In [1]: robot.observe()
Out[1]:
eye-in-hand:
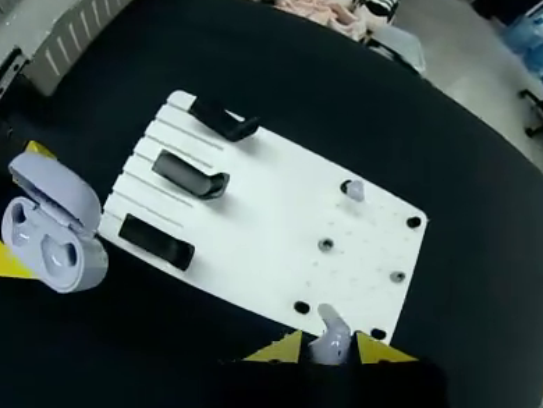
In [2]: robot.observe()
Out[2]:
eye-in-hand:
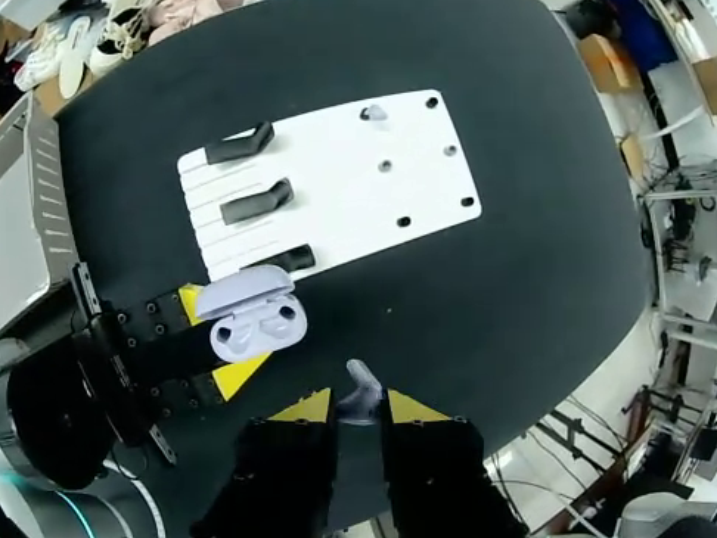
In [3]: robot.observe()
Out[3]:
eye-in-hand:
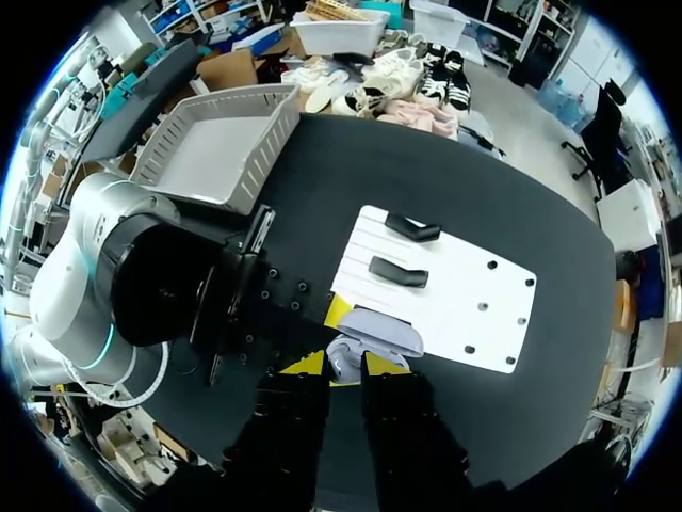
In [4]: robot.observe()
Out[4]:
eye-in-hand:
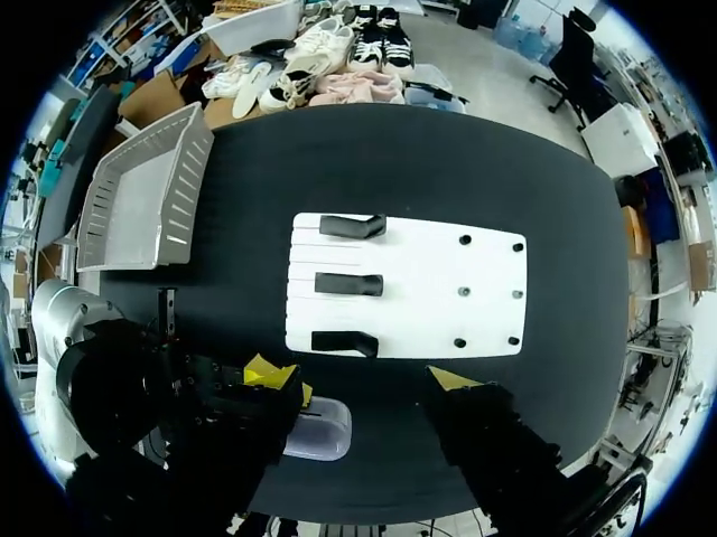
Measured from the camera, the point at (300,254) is 261mm away.
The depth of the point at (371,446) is 259mm.
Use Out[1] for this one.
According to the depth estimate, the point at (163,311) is 236mm from the camera.
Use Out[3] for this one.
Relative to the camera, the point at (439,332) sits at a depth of 264mm.
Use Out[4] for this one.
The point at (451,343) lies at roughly 257mm from the camera.
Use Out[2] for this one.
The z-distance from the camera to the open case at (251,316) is 142mm.
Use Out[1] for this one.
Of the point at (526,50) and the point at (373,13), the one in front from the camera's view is the point at (373,13).
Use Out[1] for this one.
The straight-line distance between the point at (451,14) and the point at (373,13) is 1801mm.
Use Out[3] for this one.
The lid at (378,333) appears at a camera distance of 110mm.
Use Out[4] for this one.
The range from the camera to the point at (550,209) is 272mm.
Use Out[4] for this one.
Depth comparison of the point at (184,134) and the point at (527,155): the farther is the point at (527,155).
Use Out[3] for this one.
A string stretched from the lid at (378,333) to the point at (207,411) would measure 359mm.
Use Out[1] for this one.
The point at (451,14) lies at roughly 1643mm from the camera.
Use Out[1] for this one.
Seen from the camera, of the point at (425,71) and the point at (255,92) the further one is the point at (425,71).
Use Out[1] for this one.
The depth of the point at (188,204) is 255mm.
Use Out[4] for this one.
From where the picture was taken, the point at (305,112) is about 279mm away.
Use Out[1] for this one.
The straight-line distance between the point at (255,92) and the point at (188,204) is 136mm.
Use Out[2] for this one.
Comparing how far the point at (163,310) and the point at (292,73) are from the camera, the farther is the point at (292,73).
